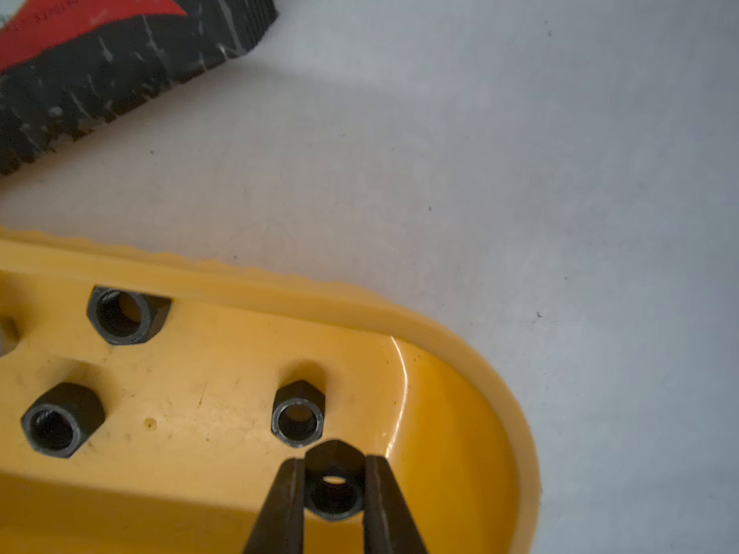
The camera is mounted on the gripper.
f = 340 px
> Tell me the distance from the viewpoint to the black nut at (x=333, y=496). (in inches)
approximately 3.5 inches
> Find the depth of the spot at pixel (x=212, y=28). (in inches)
approximately 4.1 inches
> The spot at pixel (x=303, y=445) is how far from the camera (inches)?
approximately 5.2 inches
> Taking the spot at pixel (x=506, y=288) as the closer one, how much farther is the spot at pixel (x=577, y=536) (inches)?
approximately 1.2 inches
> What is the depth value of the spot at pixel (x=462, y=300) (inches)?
approximately 5.5 inches
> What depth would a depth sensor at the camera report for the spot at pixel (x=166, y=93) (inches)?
approximately 4.4 inches
